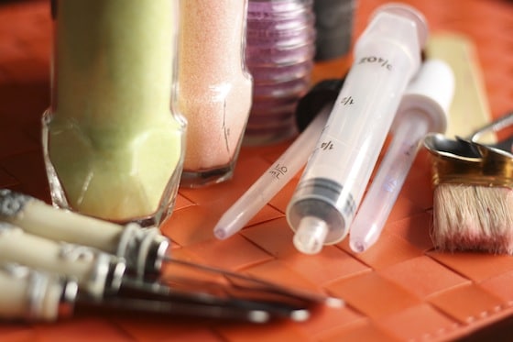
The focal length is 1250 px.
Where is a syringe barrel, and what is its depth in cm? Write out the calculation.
Position in the image: (360, 120)
Opposite edges: (325, 243), (408, 6)
Size in pixels = sqrt((408 - 325)^2 + (243 - 6)^2) = 251 px
Physical size: about 9.1 cm
Distance from the camera = focal length * physical size / size in pixels = 1250 * 9.1 / 251 = 45.3 cm
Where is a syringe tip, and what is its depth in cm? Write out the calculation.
Position in the image: (311, 235)
Opposite edges: (303, 252), (318, 217)
Size in pixels = sqrt((318 - 303)^2 + (252 - 217)^2) = 38 px
Physical size: about 1.2 cm
Distance from the camera = focal length * physical size / size in pixels = 1250 * 1.2 / 38 = 39.5 cm
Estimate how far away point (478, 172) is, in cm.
45.8
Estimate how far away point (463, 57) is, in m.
0.585
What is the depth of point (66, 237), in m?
0.392
